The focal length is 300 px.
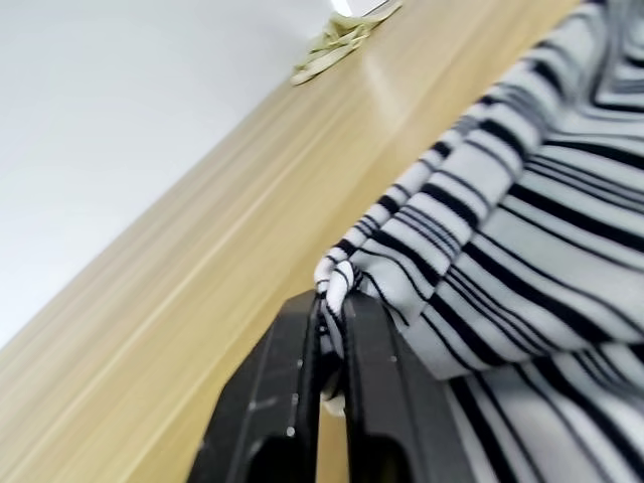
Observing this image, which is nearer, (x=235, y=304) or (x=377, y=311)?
(x=377, y=311)

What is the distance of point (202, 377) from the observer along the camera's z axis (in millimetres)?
176

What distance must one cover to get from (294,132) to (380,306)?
1.263ft

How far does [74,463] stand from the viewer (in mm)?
185

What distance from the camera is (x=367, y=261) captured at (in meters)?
0.093

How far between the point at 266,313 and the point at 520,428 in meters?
0.135

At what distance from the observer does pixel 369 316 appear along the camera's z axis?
73 mm

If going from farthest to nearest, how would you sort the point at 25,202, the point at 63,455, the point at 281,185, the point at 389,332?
the point at 25,202
the point at 281,185
the point at 63,455
the point at 389,332

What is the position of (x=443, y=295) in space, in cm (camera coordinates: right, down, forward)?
(3.6, 1.0, 9.3)

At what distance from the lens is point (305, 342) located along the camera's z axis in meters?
0.067

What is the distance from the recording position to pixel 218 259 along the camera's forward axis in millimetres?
272

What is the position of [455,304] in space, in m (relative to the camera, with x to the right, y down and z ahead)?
(0.038, 0.012, 0.091)

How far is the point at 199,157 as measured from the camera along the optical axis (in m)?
0.655

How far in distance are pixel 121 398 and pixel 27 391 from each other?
20.8cm

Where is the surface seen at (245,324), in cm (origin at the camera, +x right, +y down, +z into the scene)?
(-5.0, 3.7, 18.8)

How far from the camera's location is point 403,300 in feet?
0.297

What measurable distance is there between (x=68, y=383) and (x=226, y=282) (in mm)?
181

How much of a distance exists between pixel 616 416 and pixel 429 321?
4.8 cm

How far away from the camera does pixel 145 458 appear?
15.6cm

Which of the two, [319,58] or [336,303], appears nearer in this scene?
[336,303]

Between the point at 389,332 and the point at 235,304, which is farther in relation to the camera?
the point at 235,304

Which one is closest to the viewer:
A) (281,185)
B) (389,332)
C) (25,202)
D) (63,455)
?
(389,332)

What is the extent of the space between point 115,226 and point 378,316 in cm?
64.5
